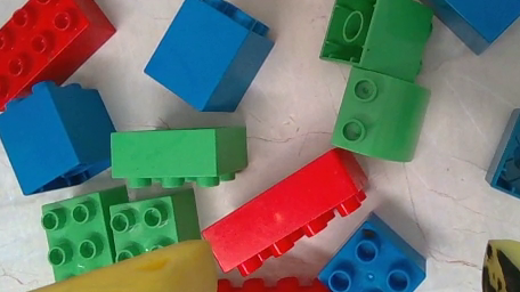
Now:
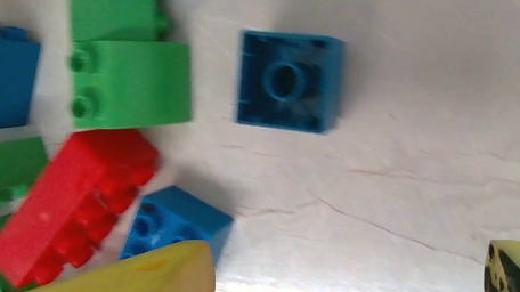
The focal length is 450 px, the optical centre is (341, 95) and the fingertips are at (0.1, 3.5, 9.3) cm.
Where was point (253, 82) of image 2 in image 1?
[515, 155]
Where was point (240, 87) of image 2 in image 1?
[500, 155]
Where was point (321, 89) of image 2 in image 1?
out of view
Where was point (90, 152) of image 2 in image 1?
[341, 170]
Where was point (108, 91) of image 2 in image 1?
[378, 122]
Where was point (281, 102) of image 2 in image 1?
out of view
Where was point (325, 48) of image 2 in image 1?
out of view
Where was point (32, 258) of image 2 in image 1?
[250, 252]
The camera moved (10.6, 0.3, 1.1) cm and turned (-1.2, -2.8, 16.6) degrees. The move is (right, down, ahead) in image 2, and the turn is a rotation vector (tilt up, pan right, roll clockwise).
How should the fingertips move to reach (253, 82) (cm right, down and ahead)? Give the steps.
Same point in image 1: (515, 155)
Lens distortion: small
With the camera's turn undone = (515, 155) rotated by (1.2, 2.8, -16.6) degrees = (549, 90)
Shift in x = 549 − 253 = 296 px
Pixels from centre = 549 − 341 = 208 px
Depth = (focal length × move right − pixels from centre × move ahead) / shift = (450 × 10.6 − 208 × 1.1) / 296 = (4770 − 228.8) / 296 = 4541.2 / 296 = 15.3 cm
Right of the camera = (x − centre x) × depth / focal length = (253 − 341) × 15.3 / 450 = -3.0 cm
Down from the camera = (y − centre y) × depth / focal length = (82 − 95) × 15.3 / 450 = -0.4 cm
From the fingertips = (right, down, depth) − fingertips = (-3.0, -0.4, 15.3) − (0.1, 3.5, 9.3) = (-3.1, -3.9, 6.0) cm
Would the fingertips close on that exact spot? no
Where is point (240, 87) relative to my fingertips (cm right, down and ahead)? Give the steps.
Same point in image 1: (500, 155)
Lens distortion: small
With the camera's turn undone = (500, 155) rotated by (1.2, 2.8, -16.6) degrees = (534, 95)
Shift in x = 534 − 240 = 294 px
Pixels from centre = 534 − 341 = 193 px
Depth = (focal length × move right − pixels from centre × move ahead) / shift = (450 × 10.6 − 193 × 1.1) / 294 = (4770 − 212.3) / 294 = 4557.7 / 294 = 15.5 cm
Right of the camera = (x − centre x) × depth / focal length = (240 − 341) × 15.5 / 450 = -3.5 cm
Down from the camera = (y − centre y) × depth / focal length = (87 − 95) × 15.5 / 450 = -0.3 cm
From the fingertips = (right, down, depth) − fingertips = (-3.5, -0.3, 15.5) − (0.1, 3.5, 9.3) = (-3.6, -3.8, 6.2) cm
Would the fingertips close on that exact spot? no
